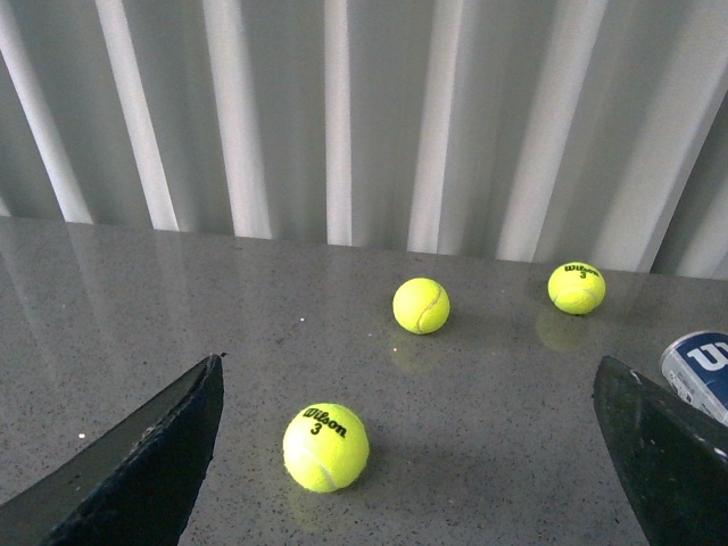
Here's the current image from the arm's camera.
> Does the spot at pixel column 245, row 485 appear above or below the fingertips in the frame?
below
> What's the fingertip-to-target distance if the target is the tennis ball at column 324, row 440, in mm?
262 mm
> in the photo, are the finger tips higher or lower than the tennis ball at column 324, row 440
higher
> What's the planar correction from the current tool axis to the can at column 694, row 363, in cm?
26.1 cm to the right and 17.3 cm down
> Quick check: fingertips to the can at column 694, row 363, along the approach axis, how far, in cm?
20.5 cm
